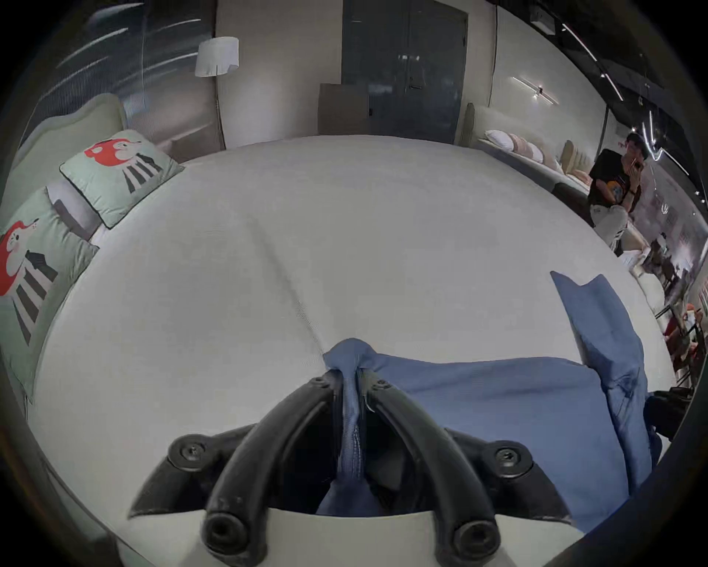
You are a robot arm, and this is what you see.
Judging by depth only, is the spot at (347, 232) nearer to the viewer than the spot at (416, 212)? Format: JSON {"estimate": true}
What's the depth of the spot at (385, 302) in this frame? Answer in cm. Format: JSON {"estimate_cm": 16.5}
Estimate how far the spot at (232, 157) lies from the spot at (347, 232) in the physical scene. Answer in cm. Format: JSON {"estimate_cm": 68.0}
Could you estimate how far the spot at (245, 209) is from the camera? Answer in cm. Format: JSON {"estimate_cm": 27.6}
